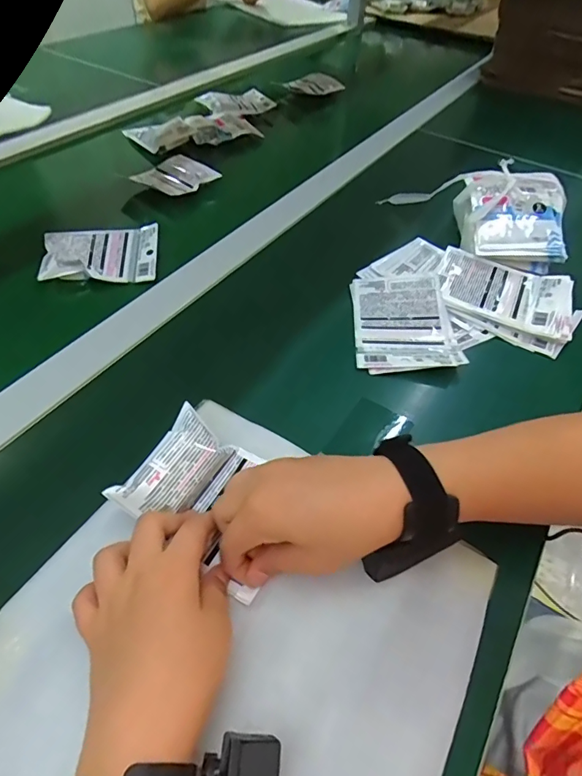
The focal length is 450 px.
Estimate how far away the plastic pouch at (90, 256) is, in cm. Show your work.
Edge pixels: (43, 255), (157, 254)
Real size ≈ 13.8 cm
Size in pixels = √((157 - 43)² + (255 - 254)²) = 114 px
Depth = focal length · real size / size in pixels = 450 · 13.8 / 114 = 54.5 cm
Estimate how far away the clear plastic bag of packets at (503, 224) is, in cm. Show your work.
Edge pixels: (510, 159), (510, 266)
Real size ≈ 13.8 cm
Size in pixels = 266 - 159 = 107 px
Depth = focal length · real size / size in pixels = 450 · 13.8 / 107 = 58.0 cm
